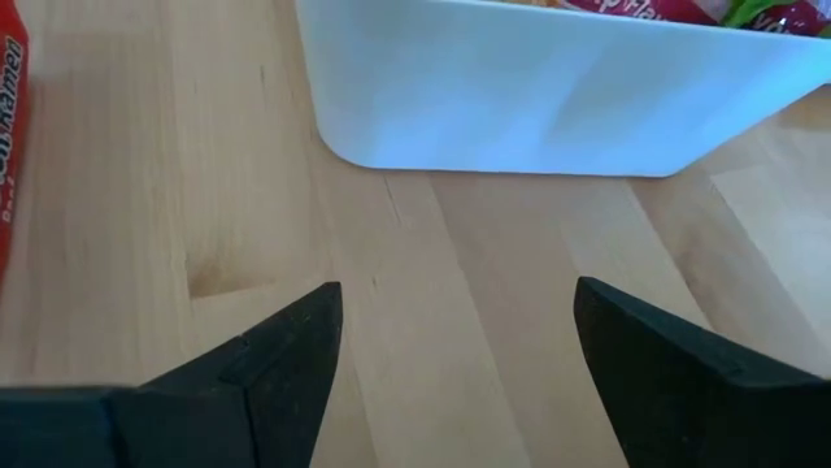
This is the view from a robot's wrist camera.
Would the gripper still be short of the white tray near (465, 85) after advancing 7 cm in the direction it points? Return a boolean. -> False
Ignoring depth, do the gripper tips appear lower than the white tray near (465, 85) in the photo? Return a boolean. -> True.
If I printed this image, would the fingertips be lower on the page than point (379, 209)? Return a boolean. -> True.
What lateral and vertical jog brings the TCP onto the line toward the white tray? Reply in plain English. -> Just 0.5 cm to the right and 5.3 cm up.
